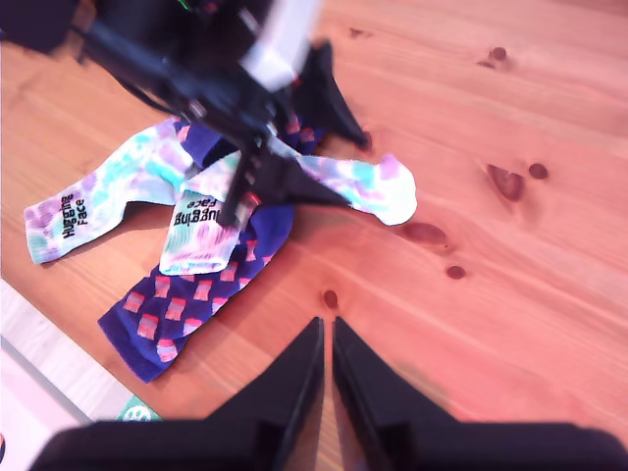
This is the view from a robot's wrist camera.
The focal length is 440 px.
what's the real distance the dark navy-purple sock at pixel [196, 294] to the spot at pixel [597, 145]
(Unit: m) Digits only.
0.352
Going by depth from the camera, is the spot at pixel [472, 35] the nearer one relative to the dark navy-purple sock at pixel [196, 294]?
no
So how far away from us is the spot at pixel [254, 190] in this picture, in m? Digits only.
0.275
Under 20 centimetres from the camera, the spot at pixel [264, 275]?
no
